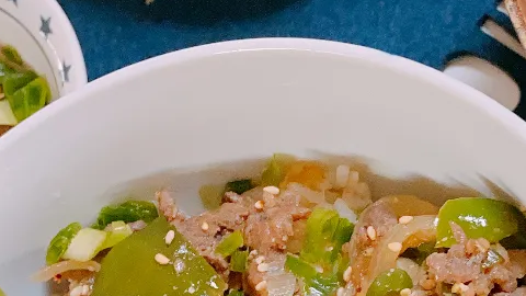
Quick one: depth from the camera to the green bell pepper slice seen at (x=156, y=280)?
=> about 40.2 cm
